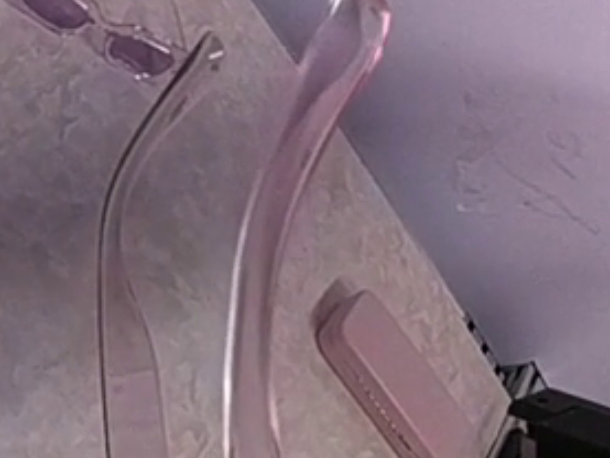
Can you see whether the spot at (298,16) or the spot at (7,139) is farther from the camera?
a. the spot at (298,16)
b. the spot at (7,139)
a. the spot at (298,16)
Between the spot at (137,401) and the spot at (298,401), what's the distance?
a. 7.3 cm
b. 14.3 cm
b. 14.3 cm
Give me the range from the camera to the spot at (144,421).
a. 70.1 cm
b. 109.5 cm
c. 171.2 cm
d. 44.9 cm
d. 44.9 cm
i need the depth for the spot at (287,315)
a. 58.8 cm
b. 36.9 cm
a. 58.8 cm
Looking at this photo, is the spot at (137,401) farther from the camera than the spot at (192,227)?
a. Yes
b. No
b. No
